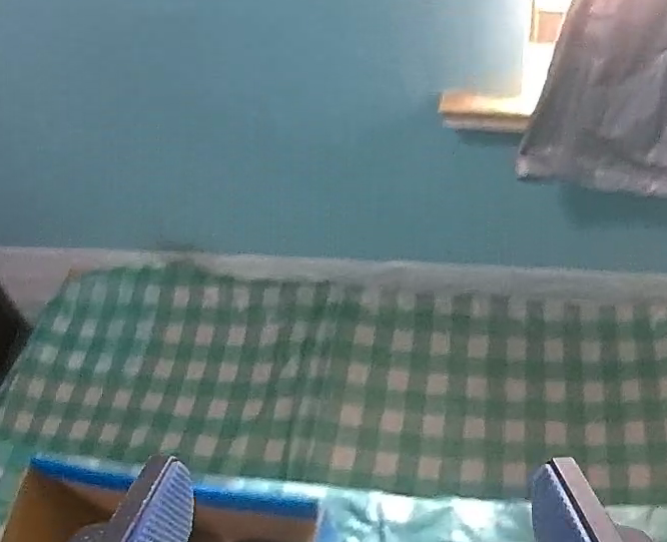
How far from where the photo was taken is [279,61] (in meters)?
0.77

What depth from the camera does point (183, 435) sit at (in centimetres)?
91.7

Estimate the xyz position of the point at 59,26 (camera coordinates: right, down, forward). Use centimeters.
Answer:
(-39.1, -35.2, 77.1)

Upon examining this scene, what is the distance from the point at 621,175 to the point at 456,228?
284 mm

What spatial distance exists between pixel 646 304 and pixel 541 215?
253 millimetres

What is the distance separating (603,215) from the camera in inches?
33.12

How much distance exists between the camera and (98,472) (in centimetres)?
39.2

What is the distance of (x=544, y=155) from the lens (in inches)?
27.39

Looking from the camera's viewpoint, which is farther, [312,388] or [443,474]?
[312,388]

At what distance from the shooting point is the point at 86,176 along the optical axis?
3.261ft

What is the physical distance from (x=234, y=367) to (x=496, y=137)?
541 mm

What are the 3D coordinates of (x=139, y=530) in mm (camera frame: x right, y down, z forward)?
(-32, 42, 91)

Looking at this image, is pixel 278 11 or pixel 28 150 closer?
pixel 278 11

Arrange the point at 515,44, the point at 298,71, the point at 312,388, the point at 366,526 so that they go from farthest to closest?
the point at 312,388 > the point at 298,71 > the point at 515,44 > the point at 366,526

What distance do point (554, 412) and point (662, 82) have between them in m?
0.49

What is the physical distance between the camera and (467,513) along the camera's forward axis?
440mm

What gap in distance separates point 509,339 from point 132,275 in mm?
691

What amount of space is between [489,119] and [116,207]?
2.149ft

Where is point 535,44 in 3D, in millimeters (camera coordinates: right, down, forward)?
(237, -273, 676)

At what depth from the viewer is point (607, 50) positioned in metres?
0.59

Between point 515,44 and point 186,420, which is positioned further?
point 186,420

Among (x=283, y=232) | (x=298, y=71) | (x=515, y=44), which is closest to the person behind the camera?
(x=515, y=44)

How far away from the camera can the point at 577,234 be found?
0.88 m
